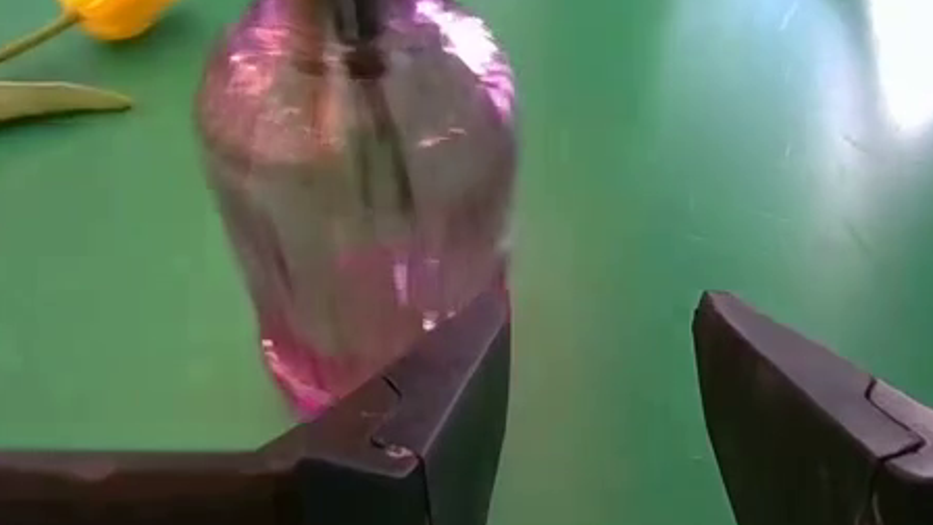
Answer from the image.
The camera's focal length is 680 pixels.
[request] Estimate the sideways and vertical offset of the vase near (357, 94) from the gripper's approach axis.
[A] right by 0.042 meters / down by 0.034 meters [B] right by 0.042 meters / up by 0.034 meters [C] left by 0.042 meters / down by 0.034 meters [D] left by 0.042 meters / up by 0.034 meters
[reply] D
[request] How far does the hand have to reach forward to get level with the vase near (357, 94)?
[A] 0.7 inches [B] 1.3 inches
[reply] A
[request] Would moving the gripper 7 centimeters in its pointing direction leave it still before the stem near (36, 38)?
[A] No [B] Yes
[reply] B
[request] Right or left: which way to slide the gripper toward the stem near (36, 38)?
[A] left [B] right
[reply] A
